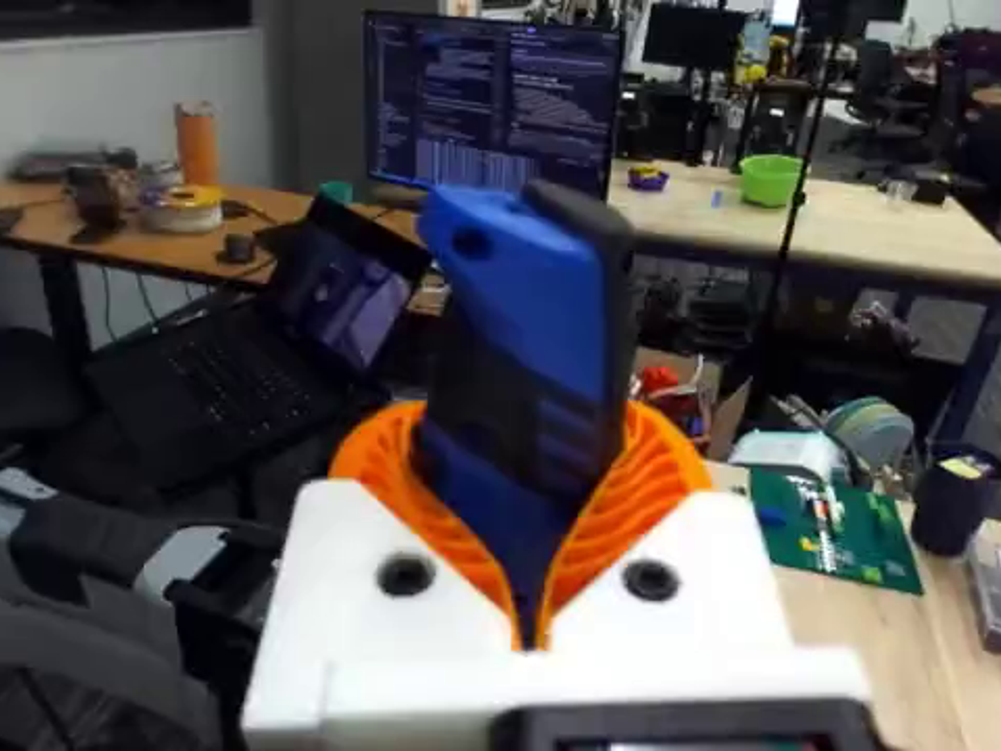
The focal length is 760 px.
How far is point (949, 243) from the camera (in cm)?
254.3
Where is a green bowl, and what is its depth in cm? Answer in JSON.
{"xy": [770, 174], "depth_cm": 276.3}
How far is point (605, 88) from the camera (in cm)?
148.9
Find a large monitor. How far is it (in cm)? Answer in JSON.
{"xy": [491, 92], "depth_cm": 163.0}
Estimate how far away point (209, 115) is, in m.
2.061
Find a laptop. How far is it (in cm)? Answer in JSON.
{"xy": [240, 378], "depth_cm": 102.9}
